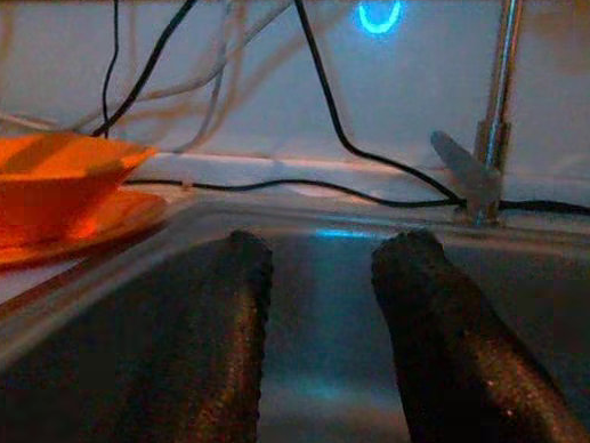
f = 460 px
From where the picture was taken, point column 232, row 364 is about 7 cm away.
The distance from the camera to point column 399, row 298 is 9 cm.
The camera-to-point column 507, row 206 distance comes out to 44 cm.
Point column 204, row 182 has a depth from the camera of 50 cm.
